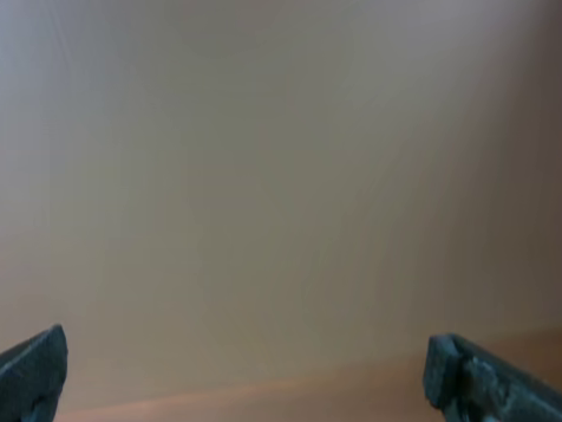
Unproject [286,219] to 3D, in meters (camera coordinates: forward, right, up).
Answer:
(0.627, 0.007, -0.013)

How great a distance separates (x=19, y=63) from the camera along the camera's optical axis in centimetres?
56.8

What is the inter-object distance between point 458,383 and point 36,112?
69.3 cm

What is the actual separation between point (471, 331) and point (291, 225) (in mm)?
364

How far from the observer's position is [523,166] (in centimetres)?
59.5

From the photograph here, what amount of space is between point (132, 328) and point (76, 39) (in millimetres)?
500

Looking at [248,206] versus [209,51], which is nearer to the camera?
[209,51]

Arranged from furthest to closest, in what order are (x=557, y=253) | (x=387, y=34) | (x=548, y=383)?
(x=557, y=253) > (x=548, y=383) > (x=387, y=34)

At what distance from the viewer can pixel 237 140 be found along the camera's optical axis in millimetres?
592

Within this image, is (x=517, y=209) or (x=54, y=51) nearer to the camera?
(x=54, y=51)

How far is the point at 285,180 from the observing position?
608mm

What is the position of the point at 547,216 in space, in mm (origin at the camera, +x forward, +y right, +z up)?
(617, 408, -9)

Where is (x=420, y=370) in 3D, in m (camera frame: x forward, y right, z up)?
(0.666, 0.236, -0.271)

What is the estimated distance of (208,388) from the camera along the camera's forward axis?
2.384 feet

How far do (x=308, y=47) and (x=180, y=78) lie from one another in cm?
19.7

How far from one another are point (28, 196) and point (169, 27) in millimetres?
374

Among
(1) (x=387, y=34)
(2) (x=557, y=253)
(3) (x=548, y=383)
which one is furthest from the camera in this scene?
(2) (x=557, y=253)

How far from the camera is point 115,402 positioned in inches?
29.32

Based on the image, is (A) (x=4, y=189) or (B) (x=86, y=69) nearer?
(B) (x=86, y=69)

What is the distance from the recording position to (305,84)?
0.568m

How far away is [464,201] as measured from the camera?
0.613 m

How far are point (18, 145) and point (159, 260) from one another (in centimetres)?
30.4

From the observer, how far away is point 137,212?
629mm
